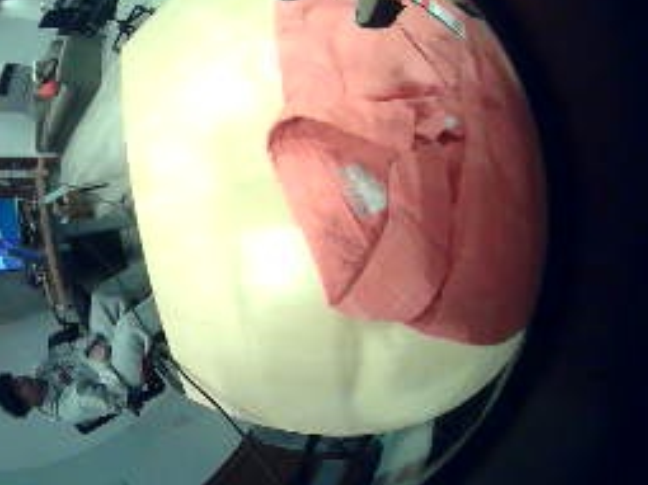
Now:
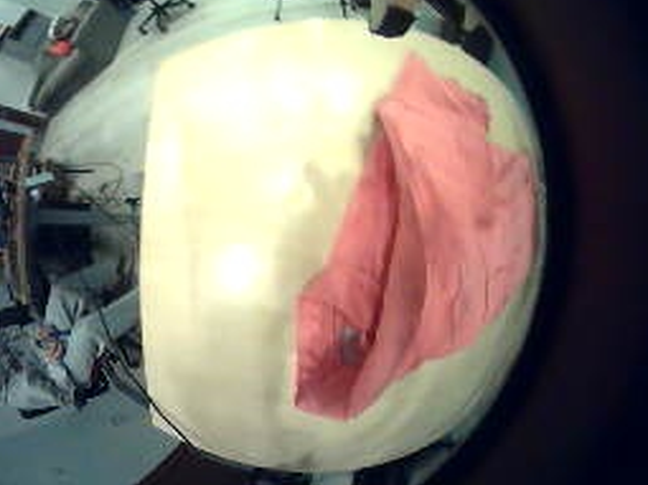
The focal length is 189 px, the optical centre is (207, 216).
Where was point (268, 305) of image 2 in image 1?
[243, 180]
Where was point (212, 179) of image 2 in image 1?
[169, 99]
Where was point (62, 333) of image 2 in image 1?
[108, 339]
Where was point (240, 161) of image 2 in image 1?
[185, 75]
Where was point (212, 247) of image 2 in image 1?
[181, 152]
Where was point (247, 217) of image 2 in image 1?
[201, 109]
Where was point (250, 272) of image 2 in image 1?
[216, 155]
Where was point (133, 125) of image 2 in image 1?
hidden
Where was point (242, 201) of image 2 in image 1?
[194, 101]
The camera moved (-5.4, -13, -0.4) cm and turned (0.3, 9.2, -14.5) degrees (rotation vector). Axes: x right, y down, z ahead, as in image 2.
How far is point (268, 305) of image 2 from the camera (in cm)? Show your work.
Match in image 1: (243, 180)
Lens distortion: too large to triangulate
Estimated depth: about 19.6 cm
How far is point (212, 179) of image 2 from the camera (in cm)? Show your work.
Match in image 1: (169, 99)
Lens distortion: too large to triangulate
Estimated depth: about 23.7 cm
